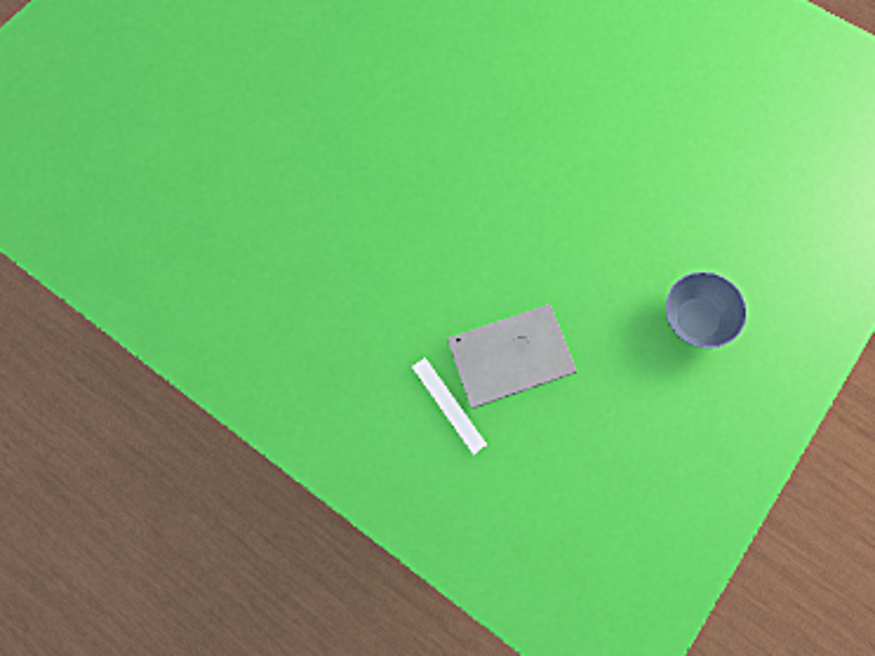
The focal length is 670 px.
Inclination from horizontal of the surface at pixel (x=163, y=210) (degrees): 0°
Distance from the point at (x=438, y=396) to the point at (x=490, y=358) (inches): 3 inches
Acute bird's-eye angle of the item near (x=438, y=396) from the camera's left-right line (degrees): 56°
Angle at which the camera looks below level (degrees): 71°
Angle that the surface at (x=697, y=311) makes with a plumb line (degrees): 88°
